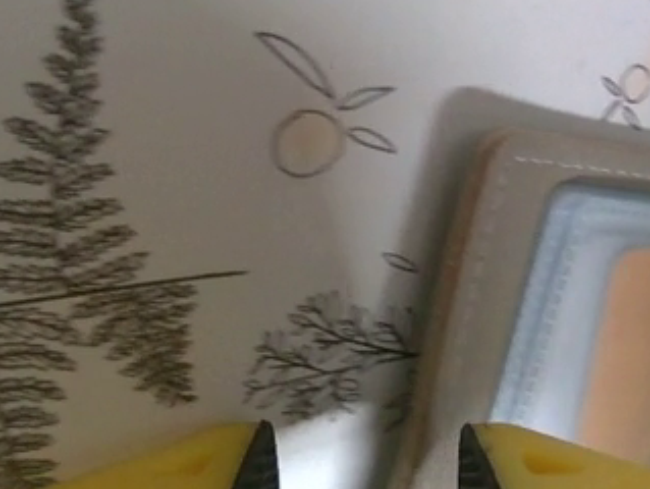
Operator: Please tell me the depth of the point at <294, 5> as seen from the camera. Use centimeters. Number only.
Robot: 8.2
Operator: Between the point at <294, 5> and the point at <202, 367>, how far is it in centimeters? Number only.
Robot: 4.2
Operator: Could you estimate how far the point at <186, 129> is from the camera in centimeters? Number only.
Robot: 8.2
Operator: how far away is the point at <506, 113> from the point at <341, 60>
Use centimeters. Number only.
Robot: 2.6
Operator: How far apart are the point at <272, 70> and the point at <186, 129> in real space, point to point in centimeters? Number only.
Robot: 1.1
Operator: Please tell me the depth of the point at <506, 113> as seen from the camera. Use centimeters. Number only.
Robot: 10.1
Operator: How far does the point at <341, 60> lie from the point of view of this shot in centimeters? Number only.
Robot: 8.7
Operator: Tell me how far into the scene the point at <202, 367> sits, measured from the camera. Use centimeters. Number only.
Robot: 9.3
